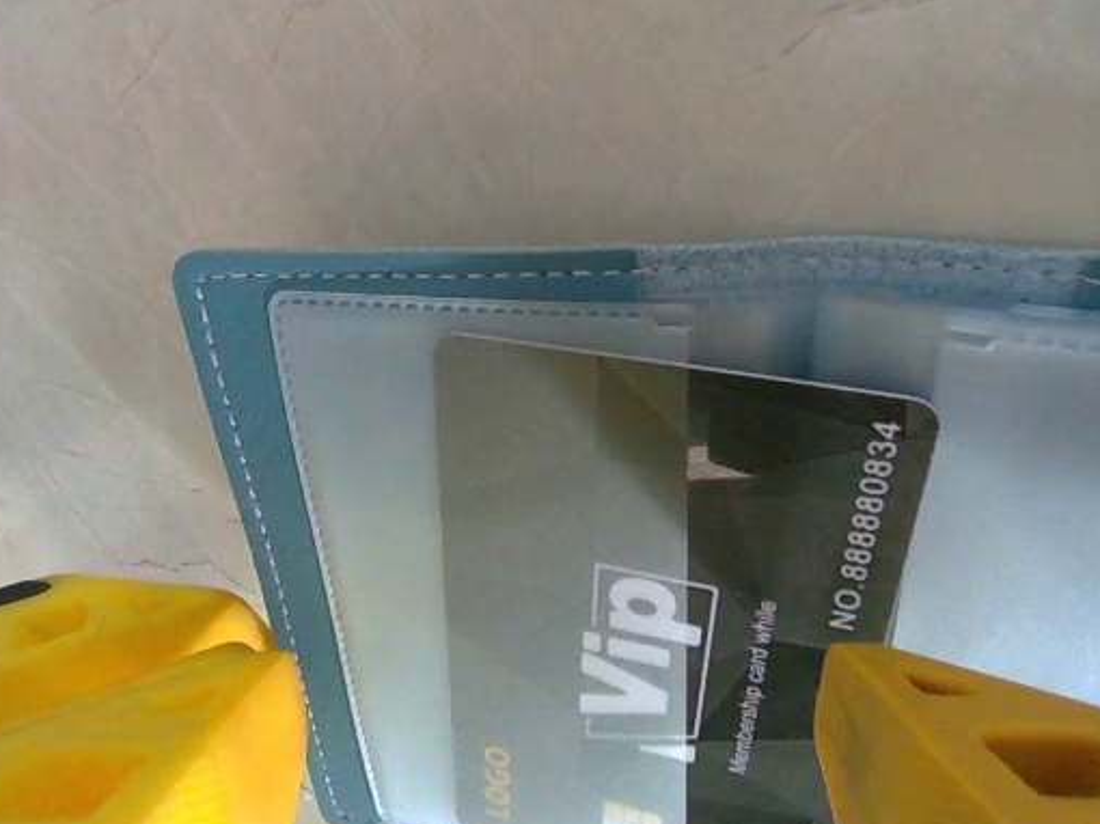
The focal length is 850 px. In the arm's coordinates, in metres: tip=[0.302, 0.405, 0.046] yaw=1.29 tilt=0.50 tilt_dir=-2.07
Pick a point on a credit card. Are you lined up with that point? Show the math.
Credit card: at (667, 533)
Going straight down, the gripper lands at: (616, 618)
Error right in the image ≈ 0.007 m
Error up in the image ≈ 0.013 m
Image right, in the arm's axes = (cos(yaw), sin(yaw)) = (cos(1.29), sin(1.29)) = (0.277, 0.961)
Image up, in the arm's axes = (-sin(yaw), cos(yaw)) = (-0.961, 0.277)
Move = error right · image right + error up · image up = 0.007 · (0.277, 0.961) + 0.013 · (-0.961, 0.277) = (-0.011, 0.010) m
New position = tip + move = (0.302, 0.405) + (-0.011, 0.010) = (0.291, 0.415) m
Distance to move = √((-0.011)² + 0.010²) = 0.015 m
Lined up (within 0.02 m)? 0.015 < 0.02, so yes
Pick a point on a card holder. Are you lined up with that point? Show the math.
Card holder: at (1075, 568)
Going straight down, the gripper lands at: (616, 618)
Error right in the image ≈ 0.047 m
Error up in the image ≈ 0.016 m
Image right, in the arm's axes = (cos(yaw), sin(yaw)) = (cos(1.29), sin(1.29)) = (0.277, 0.961)
Image up, in the arm's axes = (-sin(yaw), cos(yaw)) = (-0.961, 0.277)
Move = error right · image right + error up · image up = 0.047 · (0.277, 0.961) + 0.016 · (-0.961, 0.277) = (-0.002, 0.050) m
New position = tip + move = (0.302, 0.405) + (-0.002, 0.050) = (0.300, 0.455) m
Distance to move = √((-0.002)² + 0.050²) = 0.050 m
Lined up (within 0.02 m)? 0.050 ≥ 0.02, so no
